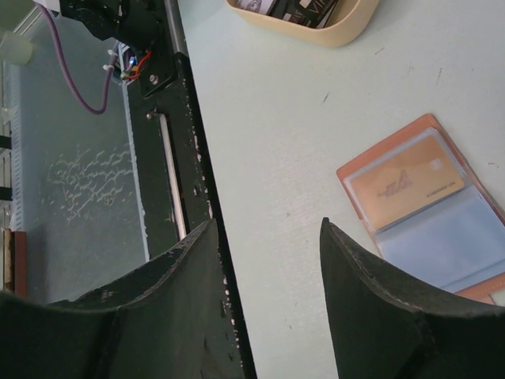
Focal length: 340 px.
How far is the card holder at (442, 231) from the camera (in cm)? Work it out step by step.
Actual span ≈ 16.0 cm
Edges: (378, 143), (485, 296)
Span in pixels = √((485 − 378)² + (296 − 143)²) = 187 px
Distance = focal length × actual span / span in pixels = 340 × 16.0 / 187 = 29.1 cm
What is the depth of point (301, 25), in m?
0.352
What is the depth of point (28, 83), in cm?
75.1
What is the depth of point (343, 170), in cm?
35.1
